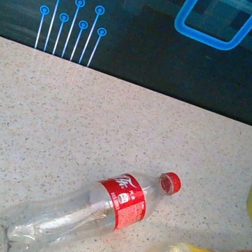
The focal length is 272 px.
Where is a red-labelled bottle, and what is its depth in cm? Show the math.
Pixel: (96, 208)
Edges: (85, 185), (99, 235)
Apparent size = √((99 − 85)² + (235 − 185)²) = 52 px
Actual size ≈ 5.9 cm
Depth = focal length × actual size ÷ apparent size = 272 × 5.9 ÷ 52 = 30.9 cm
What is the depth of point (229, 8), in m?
0.458
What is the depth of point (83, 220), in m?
0.296
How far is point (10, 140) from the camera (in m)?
0.384
